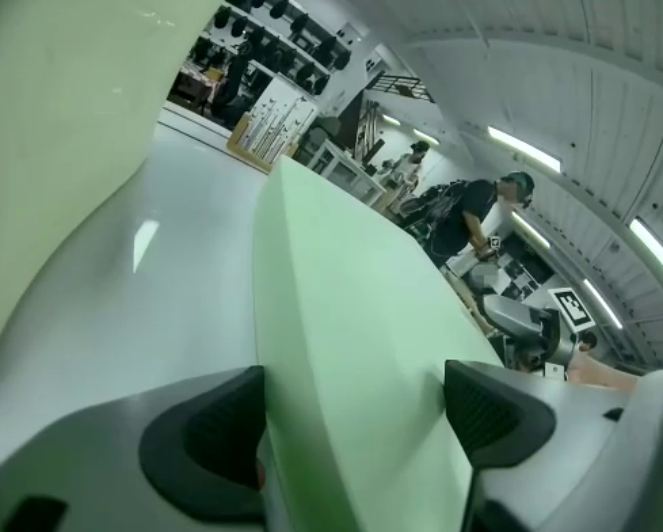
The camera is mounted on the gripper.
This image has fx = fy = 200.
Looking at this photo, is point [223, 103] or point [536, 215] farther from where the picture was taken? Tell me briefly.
Point [536, 215] is the farther one.

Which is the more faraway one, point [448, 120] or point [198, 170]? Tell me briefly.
Point [448, 120] sits farther back.

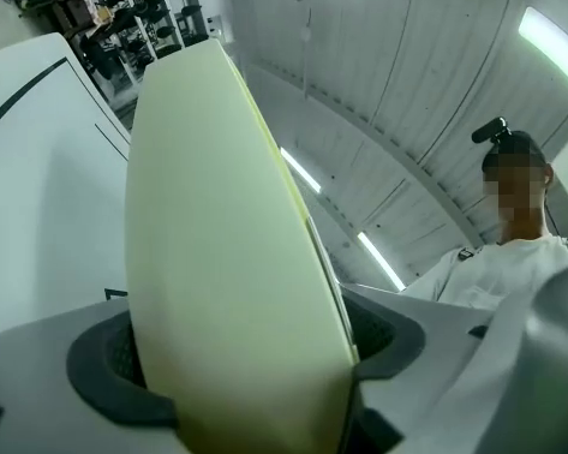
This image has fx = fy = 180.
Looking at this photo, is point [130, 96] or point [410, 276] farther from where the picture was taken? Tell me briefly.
Point [410, 276] is the farther one.

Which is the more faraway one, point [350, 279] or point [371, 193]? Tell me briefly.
Point [350, 279] sits farther back.

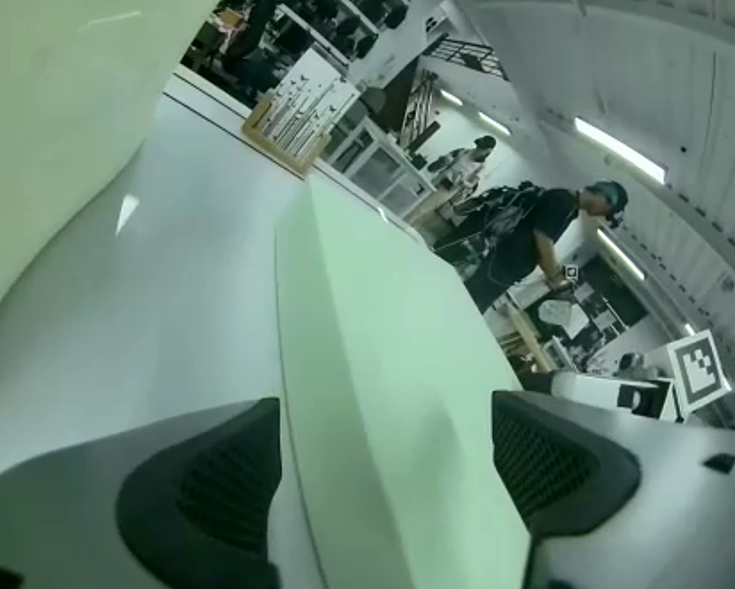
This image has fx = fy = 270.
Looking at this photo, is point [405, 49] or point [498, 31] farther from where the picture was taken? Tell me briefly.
Point [405, 49] is the farther one.

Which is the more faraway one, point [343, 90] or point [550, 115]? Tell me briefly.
Point [550, 115] sits farther back.

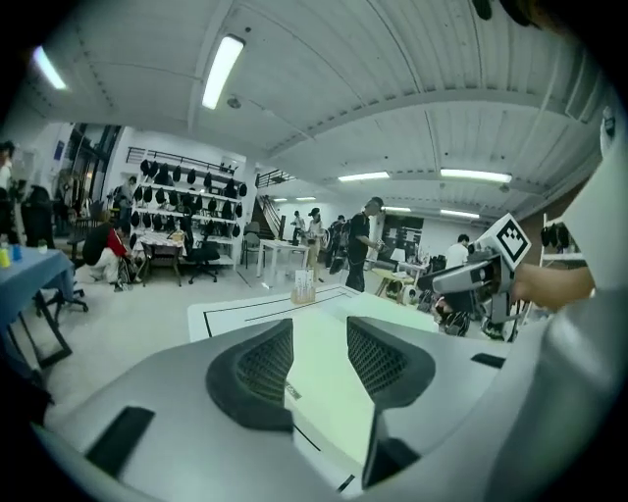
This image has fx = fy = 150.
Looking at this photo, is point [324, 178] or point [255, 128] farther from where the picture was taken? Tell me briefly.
Point [324, 178] is the farther one.

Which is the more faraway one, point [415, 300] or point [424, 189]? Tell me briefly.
Point [424, 189] sits farther back.

